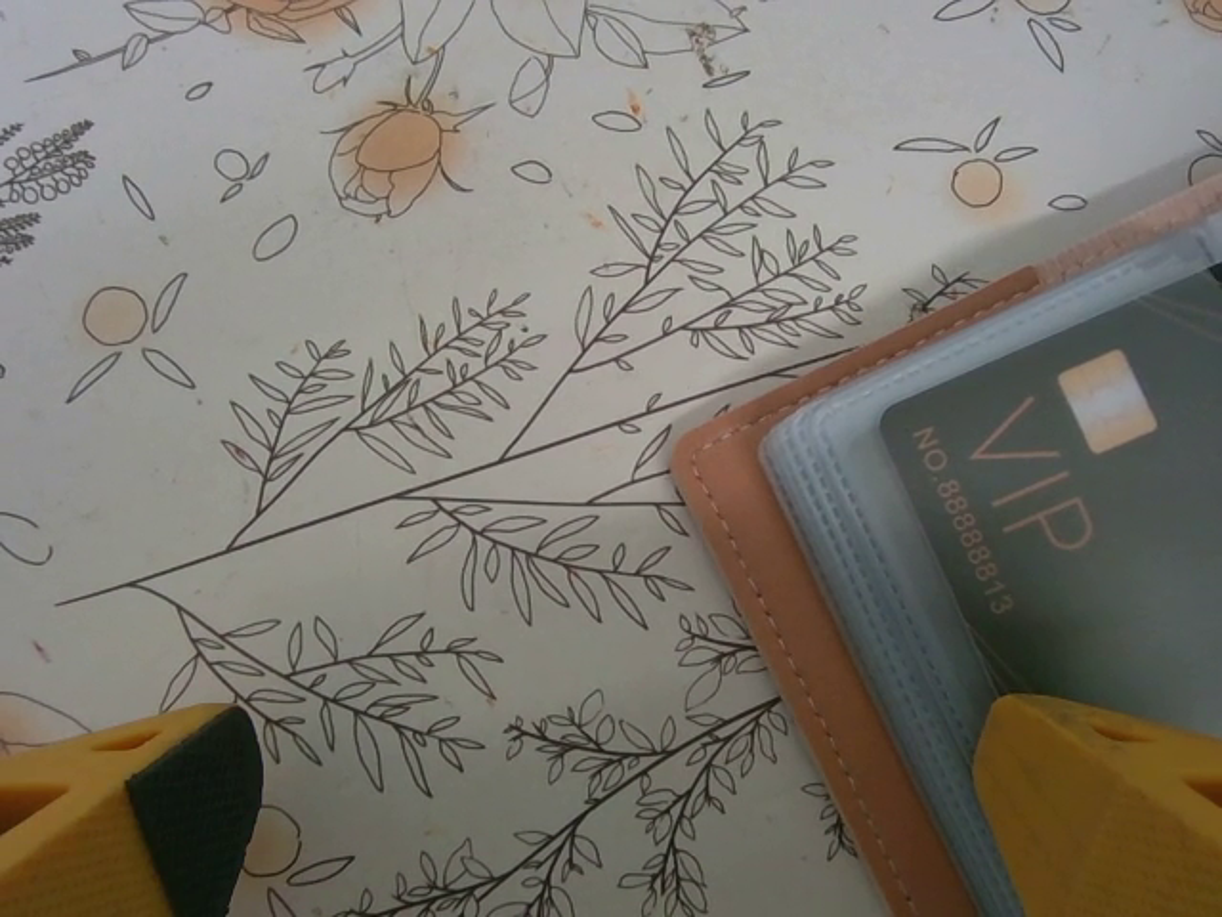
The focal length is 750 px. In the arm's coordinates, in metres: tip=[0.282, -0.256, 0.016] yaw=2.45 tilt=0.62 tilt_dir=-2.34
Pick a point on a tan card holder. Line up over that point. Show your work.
Tan card holder: at (764, 574)
Going straight down, the gripper lands at: (614, 724)
Error right in the picture ≈ 0.021 m
Error up in the picture ≈ 0.020 m
Picture right, in the arm's axes = (cos(yaw), sin(yaw)) = (cos(2.45), sin(2.45)) = (-0.770, 0.638)
Picture up, in the arm's axes = (-sin(yaw), cos(yaw)) = (-0.638, -0.770)
Move = error right · picture right + error up · picture up = 0.021 · (-0.770, 0.638) + 0.020 · (-0.638, -0.770) = (-0.029, -0.002) m
Target = tip + move = (0.282, -0.256) + (-0.029, -0.002) = (0.253, -0.258) m
Length of the move = √((-0.029)² + (-0.002)²) = 0.029 m
Already lined up (within 0.02 m)? 0.029 ≥ 0.02, so no
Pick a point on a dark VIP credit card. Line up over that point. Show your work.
Dark VIP credit card: at (1070, 516)
Going straight down, the gripper lands at: (614, 724)
Error right in the picture ≈ 0.056 m
Error up in the picture ≈ 0.026 m
Picture right, in the arm's axes = (cos(yaw), sin(yaw)) = (cos(2.45), sin(2.45)) = (-0.770, 0.638)
Picture up, in the arm's axes = (-sin(yaw), cos(yaw)) = (-0.638, -0.770)
Move = error right · picture right + error up · picture up = 0.056 · (-0.770, 0.638) + 0.026 · (-0.638, -0.770) = (-0.060, 0.016) m
Target = tip + move = (0.282, -0.256) + (-0.060, 0.016) = (0.222, -0.240) m
Length of the move = √((-0.060)² + 0.016²) = 0.062 m
Already lined up (within 0.02 m)? 0.062 ≥ 0.02, so no
